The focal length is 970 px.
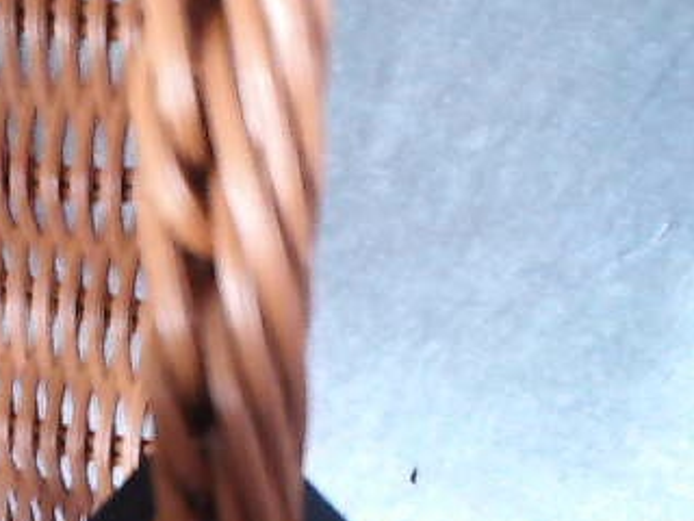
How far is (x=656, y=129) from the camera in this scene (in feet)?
0.985

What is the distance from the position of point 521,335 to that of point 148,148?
0.805 feet

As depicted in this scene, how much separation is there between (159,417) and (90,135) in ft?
0.279

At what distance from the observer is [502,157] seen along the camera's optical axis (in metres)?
0.305

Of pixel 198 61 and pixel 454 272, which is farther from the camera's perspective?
pixel 454 272

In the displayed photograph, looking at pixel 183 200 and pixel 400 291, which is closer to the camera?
pixel 183 200

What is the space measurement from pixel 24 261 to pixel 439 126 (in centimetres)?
16.7

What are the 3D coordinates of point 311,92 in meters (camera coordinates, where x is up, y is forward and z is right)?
(0.013, 0.078, -0.003)

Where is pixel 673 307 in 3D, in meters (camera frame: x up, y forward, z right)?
(-0.014, 0.309, 0.097)

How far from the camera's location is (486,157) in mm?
305

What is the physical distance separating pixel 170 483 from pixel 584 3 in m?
0.244

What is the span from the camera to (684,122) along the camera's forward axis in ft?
0.982

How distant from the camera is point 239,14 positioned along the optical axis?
0.077 meters

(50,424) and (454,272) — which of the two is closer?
(50,424)

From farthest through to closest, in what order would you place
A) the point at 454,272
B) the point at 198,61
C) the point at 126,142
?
the point at 454,272, the point at 126,142, the point at 198,61

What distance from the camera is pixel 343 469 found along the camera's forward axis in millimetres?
327

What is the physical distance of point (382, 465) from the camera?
0.325 m

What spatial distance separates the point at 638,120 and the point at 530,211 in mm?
40

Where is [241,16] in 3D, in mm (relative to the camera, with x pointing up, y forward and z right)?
(19, 77, -8)

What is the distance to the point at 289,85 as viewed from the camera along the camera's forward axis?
0.253 feet

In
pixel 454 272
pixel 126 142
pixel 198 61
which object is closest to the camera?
pixel 198 61

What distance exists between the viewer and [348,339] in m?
0.319

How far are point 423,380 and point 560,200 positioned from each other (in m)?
0.070
